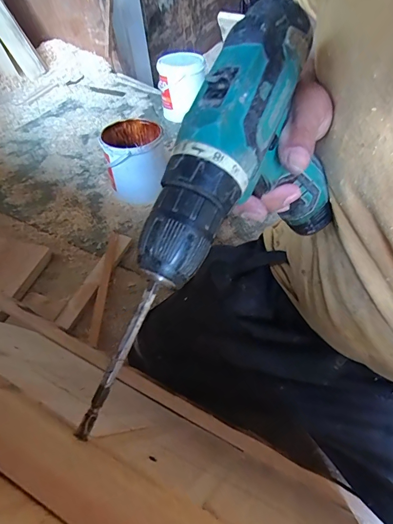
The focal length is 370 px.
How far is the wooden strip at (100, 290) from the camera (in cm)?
91.3
